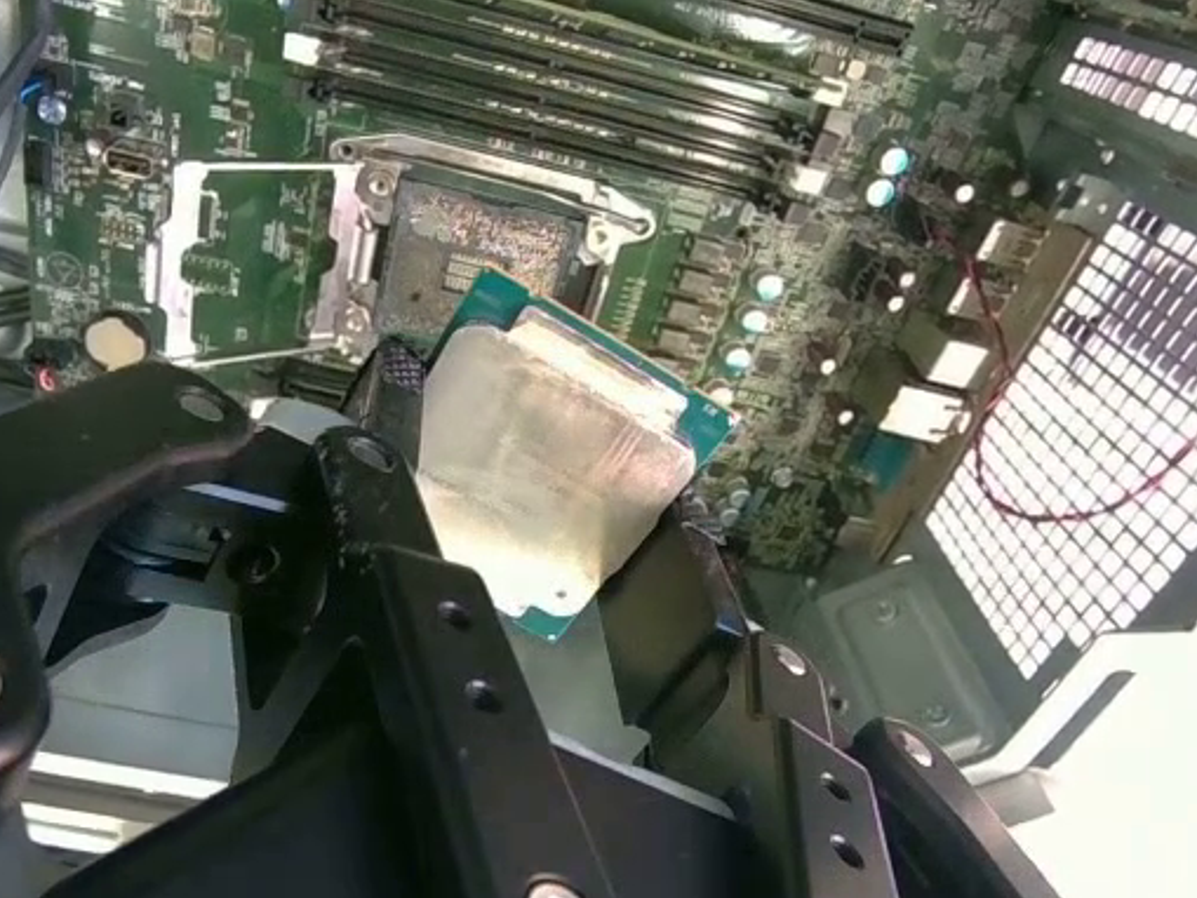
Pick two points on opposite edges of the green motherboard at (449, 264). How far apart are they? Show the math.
True span ≈ 30.9 cm
Opposite edges: (38, 264), (1019, 264)
Span in pixels = 1019 − 38 = 981 px
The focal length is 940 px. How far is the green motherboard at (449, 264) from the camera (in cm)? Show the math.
Distance = focal length × true span ÷ span in pixels = 940 × 30.9 ÷ 981 = 29.6 cm
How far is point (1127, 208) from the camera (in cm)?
24.8
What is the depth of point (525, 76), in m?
0.266
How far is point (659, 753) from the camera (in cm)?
11.9
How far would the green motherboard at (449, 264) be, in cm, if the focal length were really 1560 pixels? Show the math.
Distance = focal length × true span ÷ span in pixels = 1560 × 30.9 ÷ 981 = 49.1 cm
